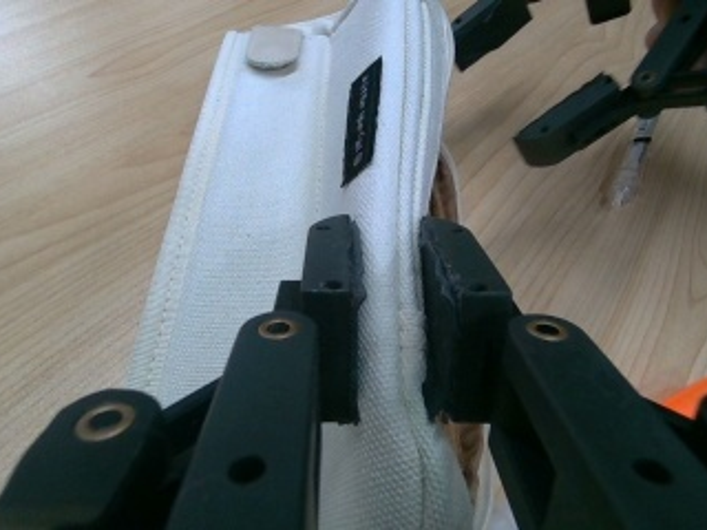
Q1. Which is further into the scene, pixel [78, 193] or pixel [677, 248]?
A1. pixel [677, 248]

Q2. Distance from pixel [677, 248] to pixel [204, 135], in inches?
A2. 9.5

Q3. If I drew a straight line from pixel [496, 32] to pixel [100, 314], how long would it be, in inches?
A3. 8.1

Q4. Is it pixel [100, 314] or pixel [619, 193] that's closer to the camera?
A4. pixel [100, 314]

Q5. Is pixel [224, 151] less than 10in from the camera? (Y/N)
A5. Y

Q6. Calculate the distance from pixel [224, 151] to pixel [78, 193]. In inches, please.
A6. 2.4

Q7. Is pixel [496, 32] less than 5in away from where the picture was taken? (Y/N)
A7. N

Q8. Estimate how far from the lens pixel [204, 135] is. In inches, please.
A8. 8.2

